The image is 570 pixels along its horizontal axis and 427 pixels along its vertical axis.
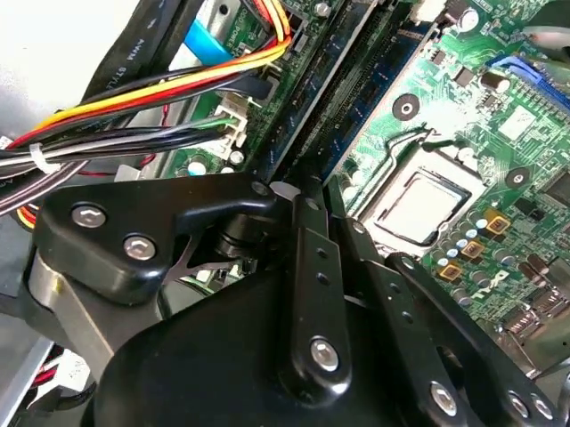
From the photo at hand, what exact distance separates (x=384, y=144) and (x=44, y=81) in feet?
0.51

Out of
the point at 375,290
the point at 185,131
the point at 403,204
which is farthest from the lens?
the point at 403,204

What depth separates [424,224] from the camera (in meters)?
0.18

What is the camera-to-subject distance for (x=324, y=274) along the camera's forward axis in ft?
0.29

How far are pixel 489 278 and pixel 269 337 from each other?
0.624 ft

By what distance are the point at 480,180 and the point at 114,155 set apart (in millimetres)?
161

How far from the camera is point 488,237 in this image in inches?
7.73

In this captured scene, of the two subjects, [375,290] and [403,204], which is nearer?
[375,290]

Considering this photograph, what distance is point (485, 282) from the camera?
0.675 ft

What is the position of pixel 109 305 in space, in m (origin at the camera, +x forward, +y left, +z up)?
(0.072, 0.036, -0.020)

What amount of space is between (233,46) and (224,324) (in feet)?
0.36

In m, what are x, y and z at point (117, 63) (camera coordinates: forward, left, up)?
(0.090, 0.043, 0.038)

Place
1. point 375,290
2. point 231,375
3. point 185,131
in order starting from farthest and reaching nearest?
point 185,131 → point 375,290 → point 231,375

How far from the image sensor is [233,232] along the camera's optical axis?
0.11 metres

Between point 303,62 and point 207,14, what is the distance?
1.59 inches

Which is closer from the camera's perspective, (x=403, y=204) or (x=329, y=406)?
(x=329, y=406)

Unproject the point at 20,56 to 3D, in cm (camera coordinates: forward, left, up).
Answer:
(14.9, 11.3, 6.6)

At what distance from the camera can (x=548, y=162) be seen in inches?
6.81

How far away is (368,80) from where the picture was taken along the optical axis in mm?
140

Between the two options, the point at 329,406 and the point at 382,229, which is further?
the point at 382,229

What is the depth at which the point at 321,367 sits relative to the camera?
0.06 metres

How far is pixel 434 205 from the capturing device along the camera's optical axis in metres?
0.18

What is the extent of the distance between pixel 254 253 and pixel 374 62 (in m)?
0.09
